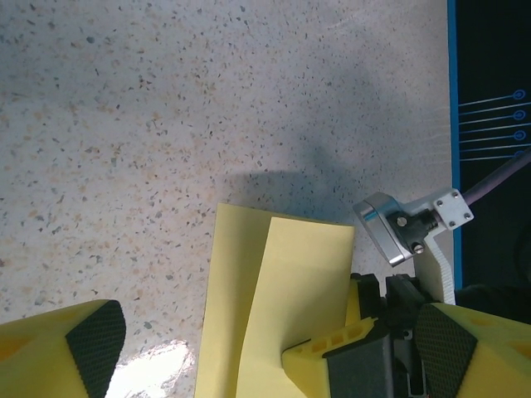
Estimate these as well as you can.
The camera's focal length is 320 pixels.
Is the separation between the yellow paper seen at [299, 302] and the tool tip below 9cm? Answer: No.
Determine whether the gripper is lined up with the pale-yellow paper sheet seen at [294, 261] to a tolerance of 4cm. Answer: No.
How far forward of the tool tip is the pale-yellow paper sheet, along the tool axis? Tell me briefly. Answer: 9.1cm more.
